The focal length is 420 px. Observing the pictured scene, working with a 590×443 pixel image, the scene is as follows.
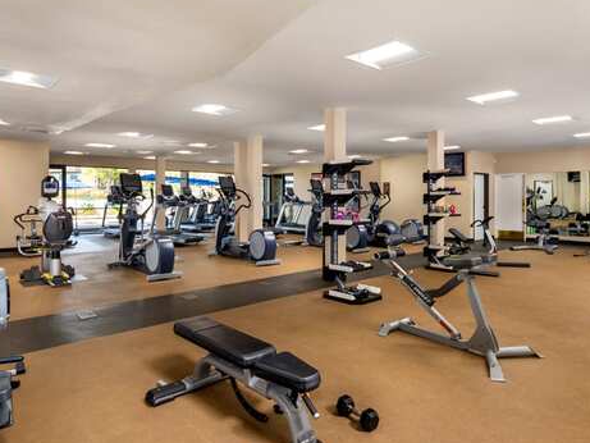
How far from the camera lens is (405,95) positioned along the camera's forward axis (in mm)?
5346

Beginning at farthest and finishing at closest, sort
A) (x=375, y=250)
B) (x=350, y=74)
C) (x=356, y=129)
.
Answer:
1. (x=375, y=250)
2. (x=356, y=129)
3. (x=350, y=74)

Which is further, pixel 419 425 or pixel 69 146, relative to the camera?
pixel 69 146

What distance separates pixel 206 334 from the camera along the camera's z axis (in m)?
2.66

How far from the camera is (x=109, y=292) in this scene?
5494 millimetres

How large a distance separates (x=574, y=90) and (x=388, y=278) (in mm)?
3477

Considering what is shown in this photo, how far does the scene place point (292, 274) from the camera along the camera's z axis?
6603 mm

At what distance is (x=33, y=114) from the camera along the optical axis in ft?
21.6

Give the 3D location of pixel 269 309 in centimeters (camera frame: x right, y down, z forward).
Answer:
(-27, 96, 463)

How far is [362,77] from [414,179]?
8105 millimetres

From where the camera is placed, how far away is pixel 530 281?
19.4ft

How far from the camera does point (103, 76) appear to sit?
4438 millimetres

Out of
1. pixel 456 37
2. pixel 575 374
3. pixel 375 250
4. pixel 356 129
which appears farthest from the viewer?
pixel 375 250

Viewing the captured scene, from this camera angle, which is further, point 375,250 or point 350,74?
point 375,250

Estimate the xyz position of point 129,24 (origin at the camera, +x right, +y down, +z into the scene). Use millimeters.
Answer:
(-1181, -1417, 3077)

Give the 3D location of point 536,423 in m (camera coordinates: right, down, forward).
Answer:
(1.34, 1.11, 2.23)

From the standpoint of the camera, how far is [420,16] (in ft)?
9.77

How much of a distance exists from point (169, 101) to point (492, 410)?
532 cm

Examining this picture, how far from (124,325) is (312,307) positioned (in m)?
1.89

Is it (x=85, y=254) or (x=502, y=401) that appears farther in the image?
(x=85, y=254)

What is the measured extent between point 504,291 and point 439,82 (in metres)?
2.81

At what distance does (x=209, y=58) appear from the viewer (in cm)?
375

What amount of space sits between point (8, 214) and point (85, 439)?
9.17 meters
